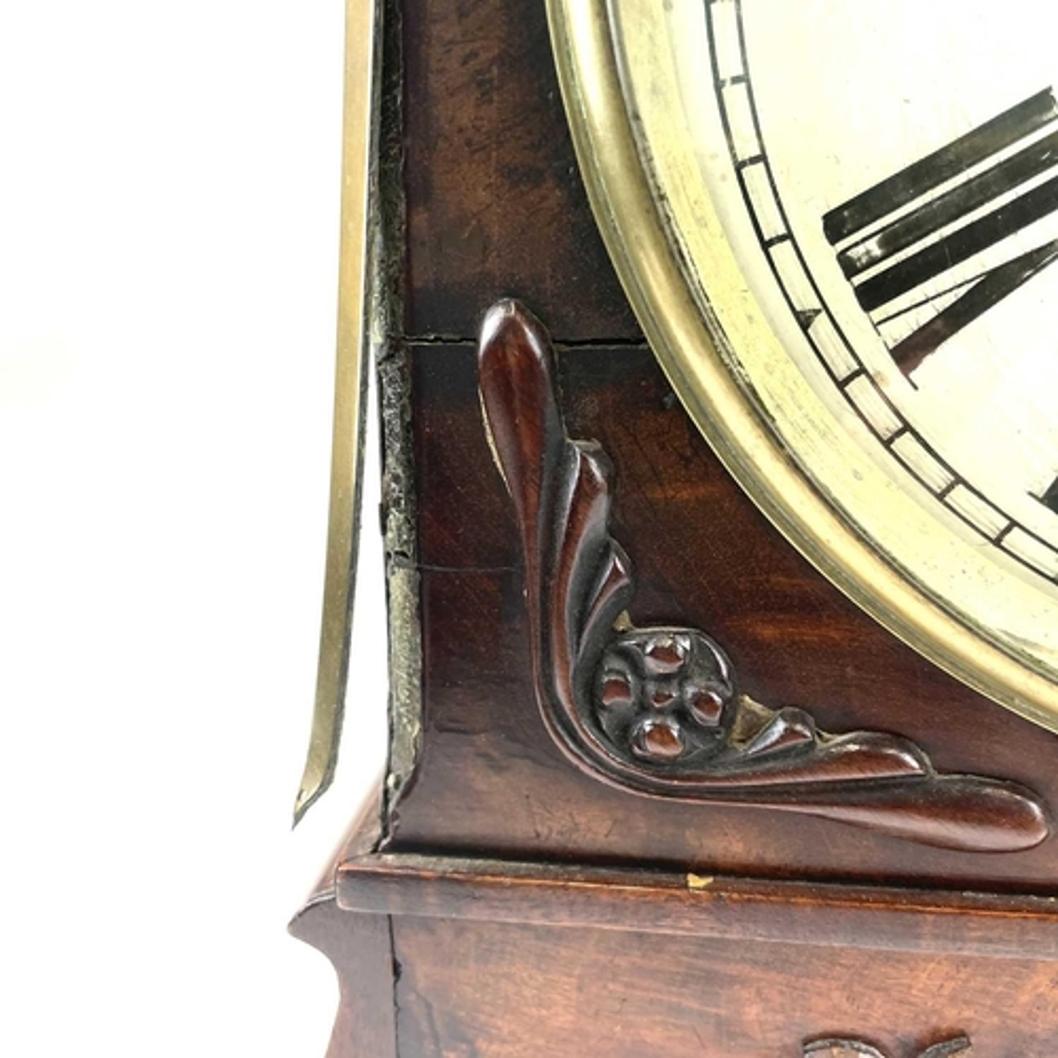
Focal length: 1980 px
The range from the camera to the carved wooden ornament located at (686,673) is 34 centimetres.
From where the picture was taken, pixel (483,872) is about 35 centimetres away.
The range from the camera to pixel (858,771) is 34 centimetres.
The distance from the camera to pixel (557,464) is 33 centimetres.
The distance of the carved wooden ornament located at (686,673) from pixel (557,464) is about 4 centimetres.
The camera sees pixel (650,648) at a depth of 33 centimetres.
